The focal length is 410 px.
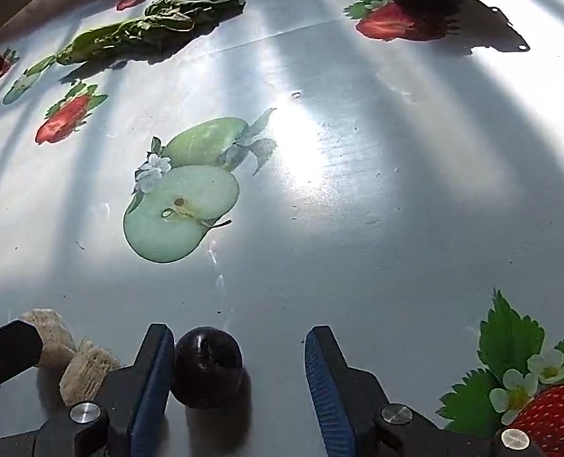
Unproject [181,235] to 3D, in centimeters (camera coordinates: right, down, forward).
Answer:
(-4.4, 0.3, 17.5)

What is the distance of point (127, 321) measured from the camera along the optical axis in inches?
6.15

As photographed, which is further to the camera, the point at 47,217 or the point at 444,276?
the point at 47,217

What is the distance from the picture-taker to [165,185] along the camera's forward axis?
0.197 meters

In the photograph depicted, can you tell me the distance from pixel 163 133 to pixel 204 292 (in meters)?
0.113

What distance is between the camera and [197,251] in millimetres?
168

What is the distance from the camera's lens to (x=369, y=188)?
0.161 metres

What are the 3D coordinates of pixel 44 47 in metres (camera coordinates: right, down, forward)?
(-0.326, -0.258, 0.459)

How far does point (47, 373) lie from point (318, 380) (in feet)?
0.404

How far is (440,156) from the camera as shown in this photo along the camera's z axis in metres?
0.160

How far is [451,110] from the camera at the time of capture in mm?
173

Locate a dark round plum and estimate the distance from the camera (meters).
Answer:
[208, 368], 0.116 meters

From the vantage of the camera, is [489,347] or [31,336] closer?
[489,347]

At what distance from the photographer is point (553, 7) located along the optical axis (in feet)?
0.650

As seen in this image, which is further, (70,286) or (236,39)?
(236,39)

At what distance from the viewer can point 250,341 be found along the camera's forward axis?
13.7 centimetres

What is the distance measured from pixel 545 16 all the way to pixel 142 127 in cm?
27.1

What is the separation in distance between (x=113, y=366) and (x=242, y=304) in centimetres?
5.2
